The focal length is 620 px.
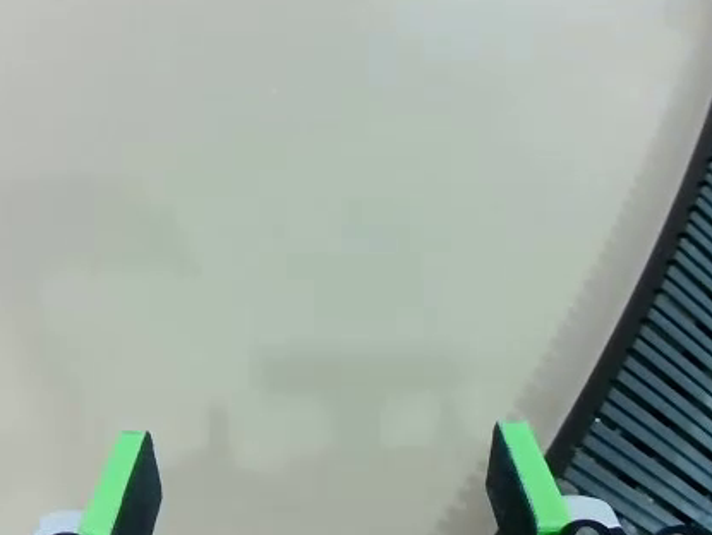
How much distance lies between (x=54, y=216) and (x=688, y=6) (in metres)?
0.366

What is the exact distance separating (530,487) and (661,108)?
257mm

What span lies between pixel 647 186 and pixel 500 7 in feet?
0.383

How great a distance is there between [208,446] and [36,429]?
0.247 ft

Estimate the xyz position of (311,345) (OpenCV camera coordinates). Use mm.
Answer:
(-18, 32, 256)

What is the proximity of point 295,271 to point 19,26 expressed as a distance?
18.1cm

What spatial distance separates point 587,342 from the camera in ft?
0.899

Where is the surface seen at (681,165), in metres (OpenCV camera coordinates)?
(0.174, -0.054, 0.296)

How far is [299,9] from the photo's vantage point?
0.275 m

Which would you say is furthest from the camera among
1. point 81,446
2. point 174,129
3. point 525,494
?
point 174,129

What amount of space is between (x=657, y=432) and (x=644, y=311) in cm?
5.6

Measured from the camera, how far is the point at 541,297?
0.897ft

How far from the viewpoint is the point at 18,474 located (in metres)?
0.230

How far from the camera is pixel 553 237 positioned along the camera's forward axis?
278 mm

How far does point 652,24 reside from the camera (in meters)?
0.308

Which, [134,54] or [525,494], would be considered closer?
[525,494]

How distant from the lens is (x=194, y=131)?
0.854 ft

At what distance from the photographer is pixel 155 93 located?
260 mm

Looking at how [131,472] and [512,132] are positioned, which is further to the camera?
[512,132]

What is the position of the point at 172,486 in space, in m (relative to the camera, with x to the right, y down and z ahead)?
(-0.075, 0.091, 0.240)

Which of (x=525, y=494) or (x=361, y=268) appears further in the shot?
(x=361, y=268)

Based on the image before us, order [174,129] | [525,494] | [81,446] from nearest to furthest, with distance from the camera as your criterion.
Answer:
[525,494], [81,446], [174,129]

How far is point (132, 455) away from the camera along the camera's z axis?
13.4 cm
